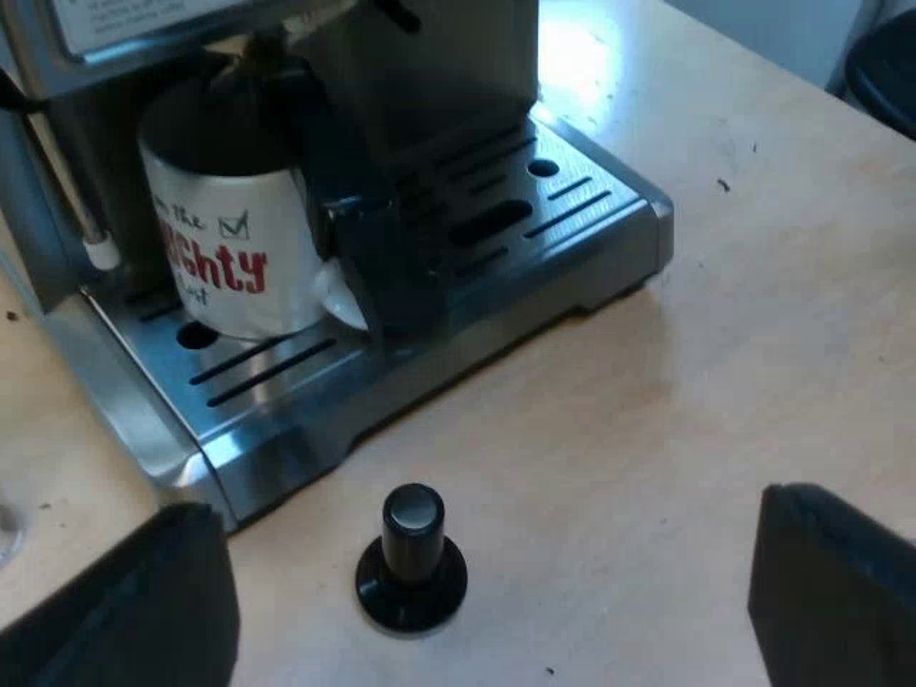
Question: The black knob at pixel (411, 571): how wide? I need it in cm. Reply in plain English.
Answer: Measured across, the black knob at pixel (411, 571) comes to 5cm.

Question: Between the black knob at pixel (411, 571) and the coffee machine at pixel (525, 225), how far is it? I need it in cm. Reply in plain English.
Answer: From the coffee machine at pixel (525, 225) to the black knob at pixel (411, 571) it is 20cm.

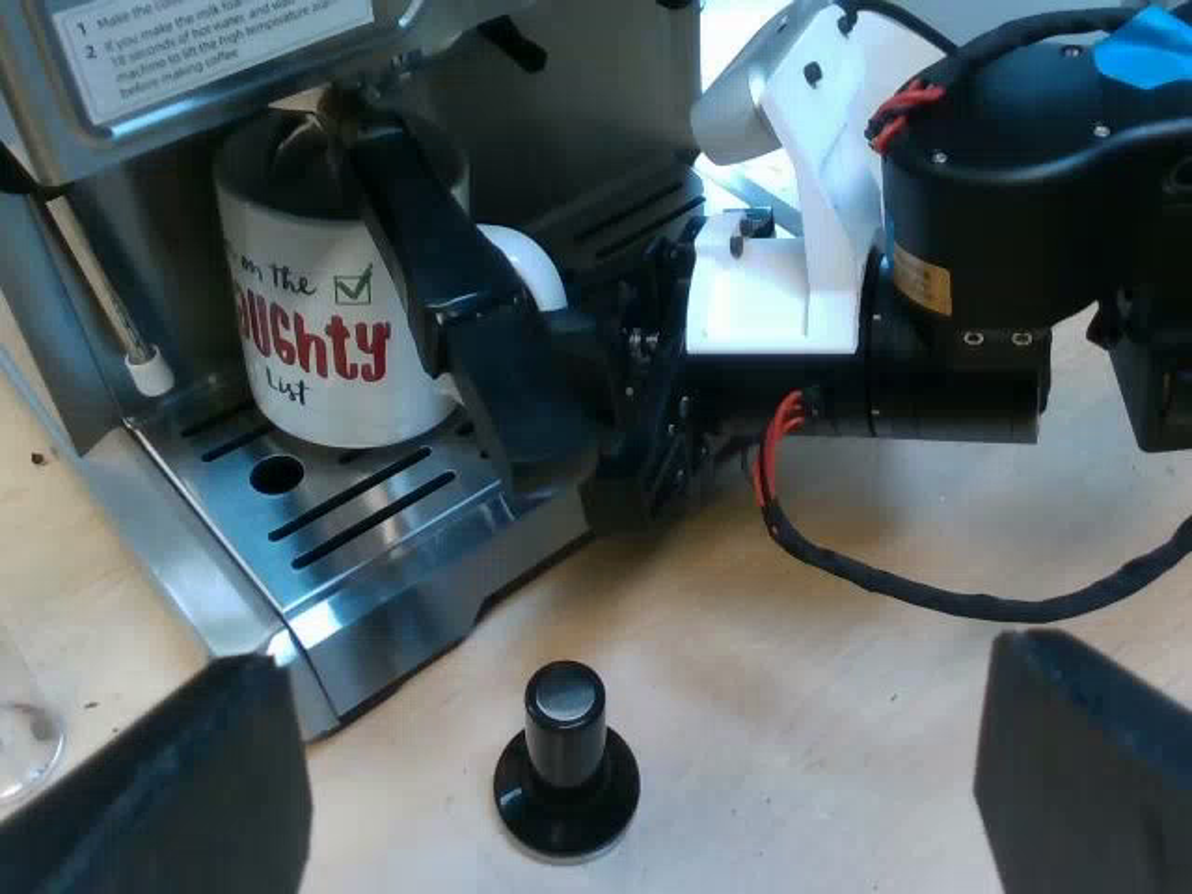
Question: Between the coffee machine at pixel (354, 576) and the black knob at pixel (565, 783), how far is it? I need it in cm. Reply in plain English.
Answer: From the black knob at pixel (565, 783) to the coffee machine at pixel (354, 576) it is 10cm.

